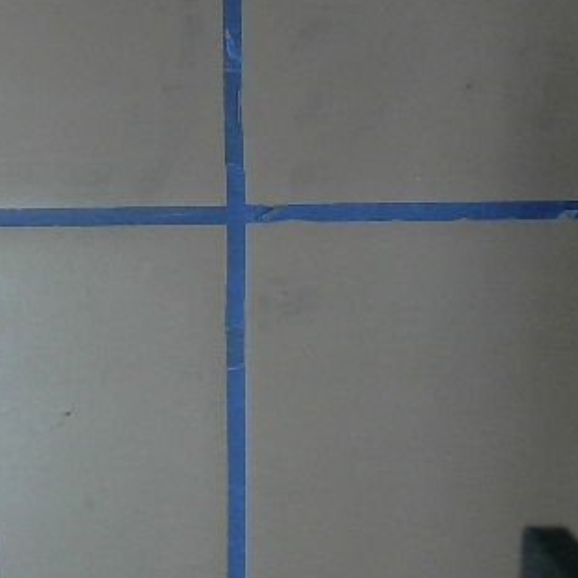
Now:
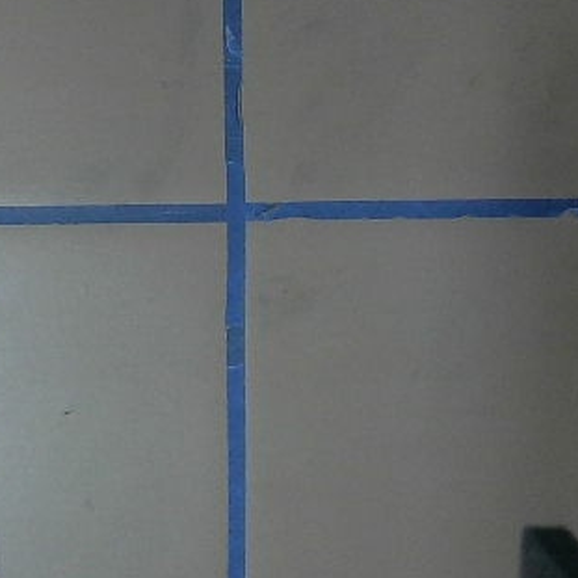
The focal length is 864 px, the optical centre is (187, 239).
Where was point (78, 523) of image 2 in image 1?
[79, 522]
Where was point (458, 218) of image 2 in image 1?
[455, 220]
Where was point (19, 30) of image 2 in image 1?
[21, 34]
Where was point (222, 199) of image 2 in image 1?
[222, 202]
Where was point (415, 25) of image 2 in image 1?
[413, 28]
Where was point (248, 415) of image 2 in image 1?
[247, 415]
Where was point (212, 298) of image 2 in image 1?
[212, 299]
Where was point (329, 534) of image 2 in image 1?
[328, 533]
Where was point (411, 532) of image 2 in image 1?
[410, 532]
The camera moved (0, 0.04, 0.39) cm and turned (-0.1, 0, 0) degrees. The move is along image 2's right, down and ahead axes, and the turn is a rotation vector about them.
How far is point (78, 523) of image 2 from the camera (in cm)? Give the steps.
In image 1: (79, 522)
Lens distortion: small
Corrected for the turn = (79, 522) rotated by (0.1, 0, 0) degrees = (79, 520)
Shift in y = 520 - 523 = -3 px, too small to triangulate
Estimated depth ≈ 48.1 cm
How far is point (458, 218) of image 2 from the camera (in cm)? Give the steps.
In image 1: (455, 220)
Lens distortion: small
Corrected for the turn = (455, 220) rotated by (0.1, 0, 0) degrees = (455, 218)
Shift in x = 455 - 458 = -3 px, too small to triangulate
Estimated depth ≈ 46.0 cm
